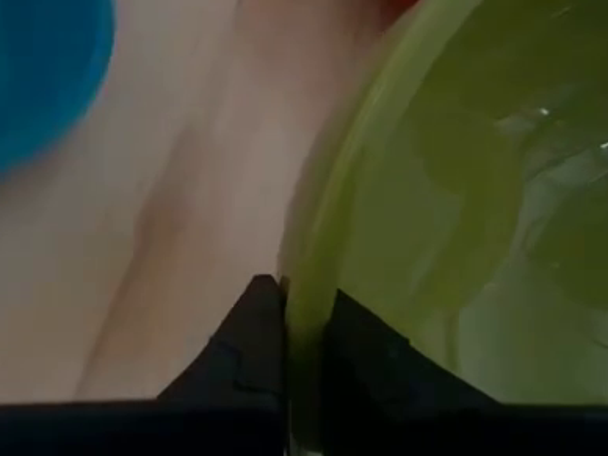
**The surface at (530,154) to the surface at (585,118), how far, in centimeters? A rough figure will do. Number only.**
2

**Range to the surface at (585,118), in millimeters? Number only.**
141

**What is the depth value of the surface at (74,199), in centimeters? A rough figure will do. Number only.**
26

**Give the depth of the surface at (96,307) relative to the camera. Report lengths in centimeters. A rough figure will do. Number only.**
26

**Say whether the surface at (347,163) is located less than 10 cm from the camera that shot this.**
yes

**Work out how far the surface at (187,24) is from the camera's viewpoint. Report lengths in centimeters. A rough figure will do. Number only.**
30

